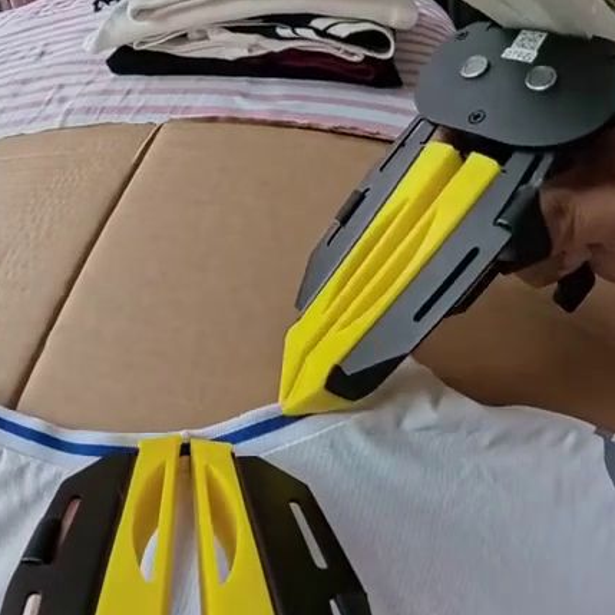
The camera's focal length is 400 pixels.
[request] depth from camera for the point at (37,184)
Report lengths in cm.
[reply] Approximately 36.3 cm.
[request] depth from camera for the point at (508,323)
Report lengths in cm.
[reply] Approximately 28.8 cm.
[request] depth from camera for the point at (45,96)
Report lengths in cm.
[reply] Approximately 51.6 cm.
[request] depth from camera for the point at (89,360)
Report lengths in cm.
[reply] Approximately 25.1 cm.
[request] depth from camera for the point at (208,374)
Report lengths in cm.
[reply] Approximately 25.0 cm.
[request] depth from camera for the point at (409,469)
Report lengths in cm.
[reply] Approximately 21.8 cm.
